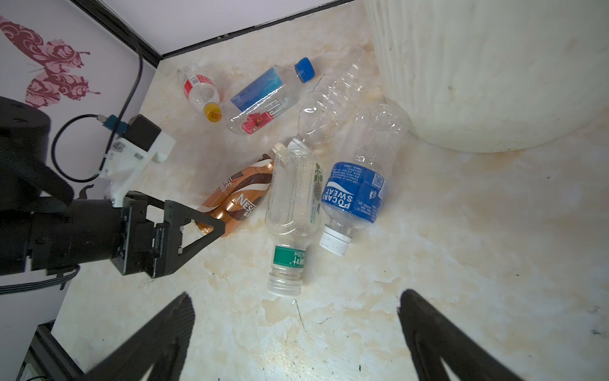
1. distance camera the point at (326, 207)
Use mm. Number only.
242
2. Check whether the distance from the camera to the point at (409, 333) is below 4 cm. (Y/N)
N
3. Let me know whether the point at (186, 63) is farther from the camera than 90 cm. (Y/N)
N
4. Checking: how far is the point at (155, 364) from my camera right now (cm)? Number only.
7.1
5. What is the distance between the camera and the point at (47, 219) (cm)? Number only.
18.7
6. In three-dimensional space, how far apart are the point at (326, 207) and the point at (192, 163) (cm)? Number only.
32.7
